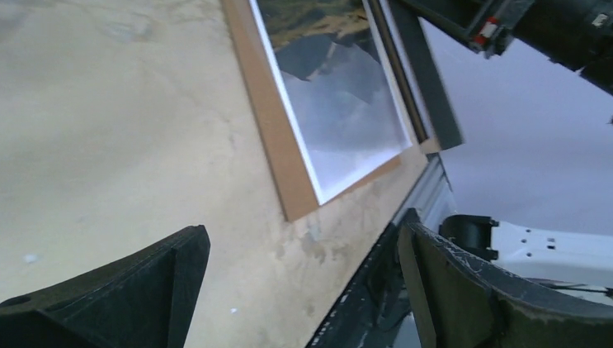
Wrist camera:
1. Give me the depth of pixel [121, 195].
27.8 cm
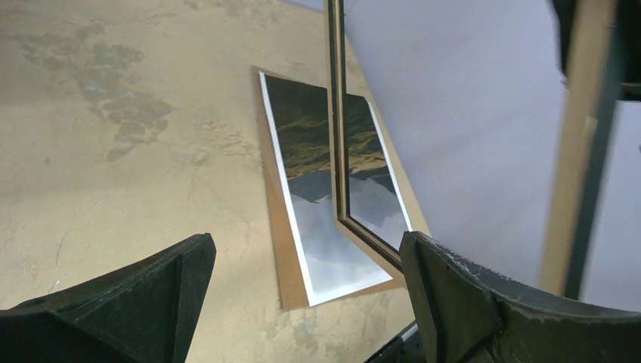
2. Give me the depth of pixel [243, 150].
49.5 cm
